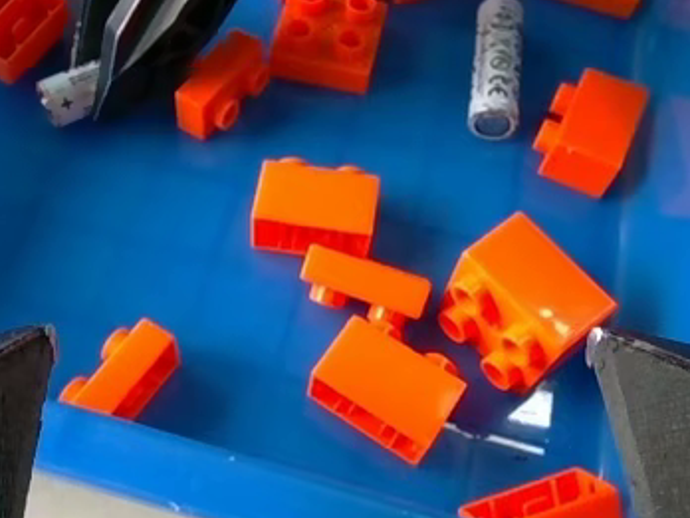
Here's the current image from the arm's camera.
Query: Under 200 millimeters from the camera, pixel (x=133, y=483)? (yes/no)
Result: Yes.
Query: Under 100 millimeters from the camera, pixel (x=338, y=124)? (yes/no)
Result: No.
Query: Under 410 millimeters from the camera, pixel (x=115, y=197)? (yes/no)
Result: Yes.
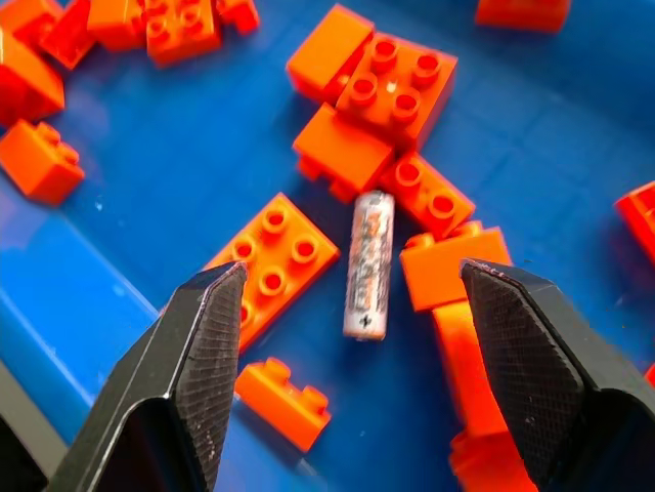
Query: Under 100 millimeters from the camera, pixel (x=615, y=36)? (yes/no)
Result: No.
Query: Under 30 millimeters from the camera, pixel (x=604, y=461)? (yes/no)
Result: No.
Query: Under 160 millimeters from the camera, pixel (x=450, y=227)? (yes/no)
Result: Yes.
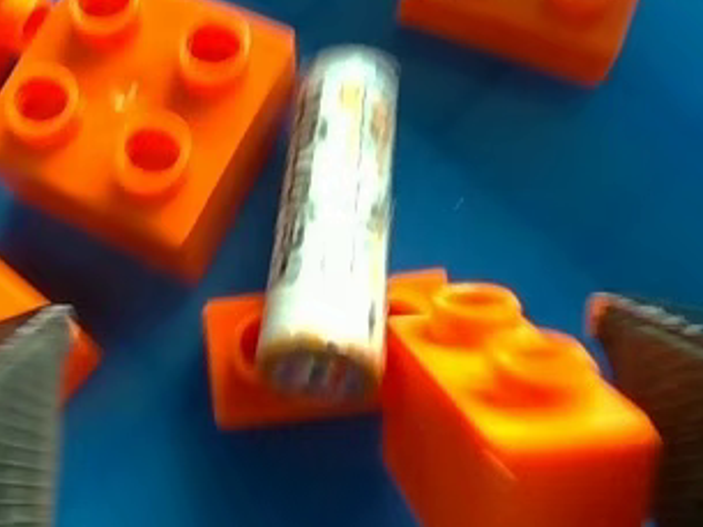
Query: Under 90 millimeters from the camera, pixel (x=97, y=49)? (yes/no)
Result: No.
Query: Under 100 millimeters from the camera, pixel (x=549, y=438)? (yes/no)
Result: Yes.
Query: Under 170 millimeters from the camera, pixel (x=229, y=153)? (yes/no)
Result: Yes.
